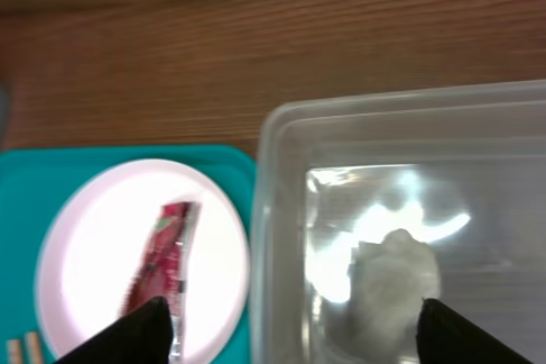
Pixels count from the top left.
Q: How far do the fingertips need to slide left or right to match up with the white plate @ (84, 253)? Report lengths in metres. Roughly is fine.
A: left 0.18 m
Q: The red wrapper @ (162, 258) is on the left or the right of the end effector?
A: left
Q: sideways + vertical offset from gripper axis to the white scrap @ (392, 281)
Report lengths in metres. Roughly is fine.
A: right 0.07 m; down 0.11 m
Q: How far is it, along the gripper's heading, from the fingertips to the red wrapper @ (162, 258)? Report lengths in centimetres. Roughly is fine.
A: approximately 18 cm
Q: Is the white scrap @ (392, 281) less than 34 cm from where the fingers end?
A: yes
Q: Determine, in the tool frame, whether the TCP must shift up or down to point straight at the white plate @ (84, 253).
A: down
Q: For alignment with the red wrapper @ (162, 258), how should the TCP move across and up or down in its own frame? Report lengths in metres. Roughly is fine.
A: left 0.11 m; down 0.11 m
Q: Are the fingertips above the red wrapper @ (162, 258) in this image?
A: no
